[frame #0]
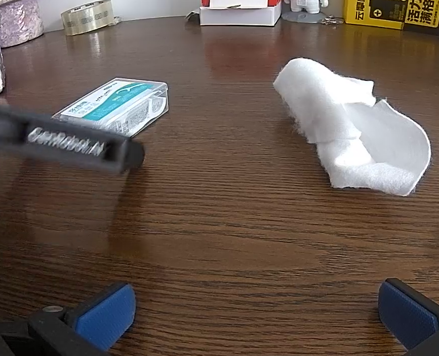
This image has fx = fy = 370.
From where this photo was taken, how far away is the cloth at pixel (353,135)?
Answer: approx. 19.1 cm
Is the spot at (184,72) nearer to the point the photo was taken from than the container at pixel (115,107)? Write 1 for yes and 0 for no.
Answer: 0
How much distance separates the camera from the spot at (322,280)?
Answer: approx. 15.1 cm
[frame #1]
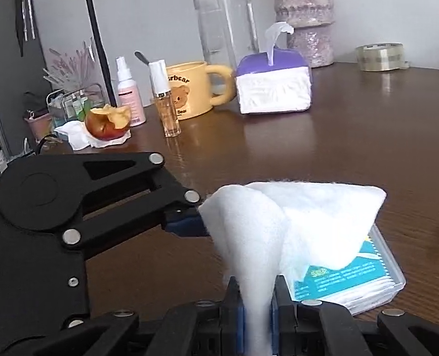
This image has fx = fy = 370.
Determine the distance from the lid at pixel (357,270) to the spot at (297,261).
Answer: approx. 4.2 cm
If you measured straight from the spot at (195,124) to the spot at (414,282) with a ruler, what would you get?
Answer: approx. 39.1 cm
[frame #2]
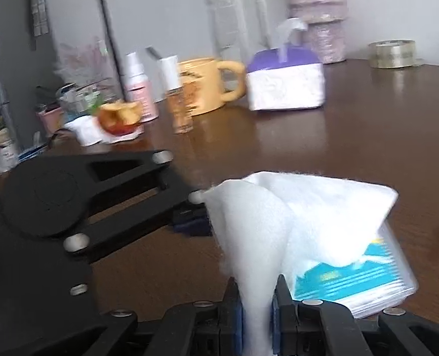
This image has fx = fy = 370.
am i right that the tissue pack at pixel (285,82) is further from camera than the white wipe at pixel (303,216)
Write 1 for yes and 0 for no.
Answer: 1
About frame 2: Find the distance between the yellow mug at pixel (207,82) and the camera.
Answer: approx. 53.9 cm
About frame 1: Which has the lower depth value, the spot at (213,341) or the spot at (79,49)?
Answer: the spot at (213,341)
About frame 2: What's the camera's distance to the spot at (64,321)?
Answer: approx. 12.0 cm
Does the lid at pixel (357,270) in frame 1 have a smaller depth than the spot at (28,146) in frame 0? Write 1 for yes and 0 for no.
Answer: 0
